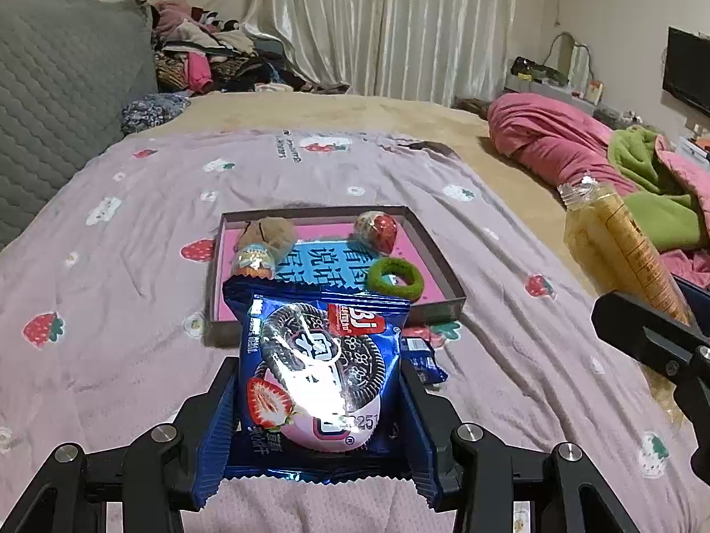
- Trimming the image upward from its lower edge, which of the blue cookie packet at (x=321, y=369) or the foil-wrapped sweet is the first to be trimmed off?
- The blue cookie packet
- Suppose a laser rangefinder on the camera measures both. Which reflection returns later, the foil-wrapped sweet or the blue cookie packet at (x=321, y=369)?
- The foil-wrapped sweet
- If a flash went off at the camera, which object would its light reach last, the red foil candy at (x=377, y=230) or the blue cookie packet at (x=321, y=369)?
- The red foil candy
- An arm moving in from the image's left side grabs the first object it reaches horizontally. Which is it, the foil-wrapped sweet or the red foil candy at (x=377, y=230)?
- The foil-wrapped sweet
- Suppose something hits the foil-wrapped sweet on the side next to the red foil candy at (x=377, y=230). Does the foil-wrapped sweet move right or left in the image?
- Left
